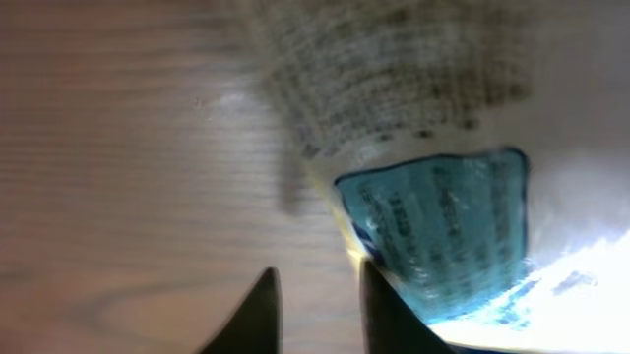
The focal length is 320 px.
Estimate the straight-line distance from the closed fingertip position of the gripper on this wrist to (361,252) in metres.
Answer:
0.026

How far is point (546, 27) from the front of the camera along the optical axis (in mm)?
69

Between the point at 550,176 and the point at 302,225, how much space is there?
0.074 metres

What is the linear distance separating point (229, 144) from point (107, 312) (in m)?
0.119

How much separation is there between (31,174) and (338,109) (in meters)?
0.100

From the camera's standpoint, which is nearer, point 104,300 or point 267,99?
point 267,99

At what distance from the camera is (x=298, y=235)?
11.2 cm

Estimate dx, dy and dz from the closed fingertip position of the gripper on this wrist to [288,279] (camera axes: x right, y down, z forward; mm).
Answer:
(-9, 7, 33)

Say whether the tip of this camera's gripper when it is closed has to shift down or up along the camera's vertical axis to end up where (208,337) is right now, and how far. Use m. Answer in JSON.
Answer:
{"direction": "down", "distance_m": 0.047}

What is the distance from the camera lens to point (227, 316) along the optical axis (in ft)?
0.480

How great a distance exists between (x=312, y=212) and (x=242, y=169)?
0.088ft

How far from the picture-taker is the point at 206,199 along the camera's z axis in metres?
0.104

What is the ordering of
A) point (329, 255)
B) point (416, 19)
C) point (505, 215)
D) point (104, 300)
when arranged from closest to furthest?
1. point (416, 19)
2. point (505, 215)
3. point (329, 255)
4. point (104, 300)

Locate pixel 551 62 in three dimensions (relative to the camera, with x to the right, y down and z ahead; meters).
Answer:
(0.055, -0.026, 0.073)

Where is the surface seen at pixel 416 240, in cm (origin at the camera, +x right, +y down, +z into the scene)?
(3.0, 1.8, 9.0)

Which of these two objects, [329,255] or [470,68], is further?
[329,255]

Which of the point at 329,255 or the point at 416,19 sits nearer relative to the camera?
the point at 416,19

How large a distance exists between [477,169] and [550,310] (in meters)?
0.079

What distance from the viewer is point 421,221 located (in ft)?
0.288

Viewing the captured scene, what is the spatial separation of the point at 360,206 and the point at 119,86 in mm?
72

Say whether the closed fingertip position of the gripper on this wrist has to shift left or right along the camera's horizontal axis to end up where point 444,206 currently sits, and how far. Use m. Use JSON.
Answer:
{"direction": "right", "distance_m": 0.036}

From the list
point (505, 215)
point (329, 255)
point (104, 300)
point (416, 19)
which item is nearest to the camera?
point (416, 19)

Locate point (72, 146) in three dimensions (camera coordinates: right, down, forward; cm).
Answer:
(-7.1, -0.9, 9.4)

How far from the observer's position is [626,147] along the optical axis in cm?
8.5

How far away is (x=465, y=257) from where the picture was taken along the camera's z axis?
0.093 metres

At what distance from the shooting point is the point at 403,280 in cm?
9.6

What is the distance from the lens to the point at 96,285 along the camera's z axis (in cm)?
13.7
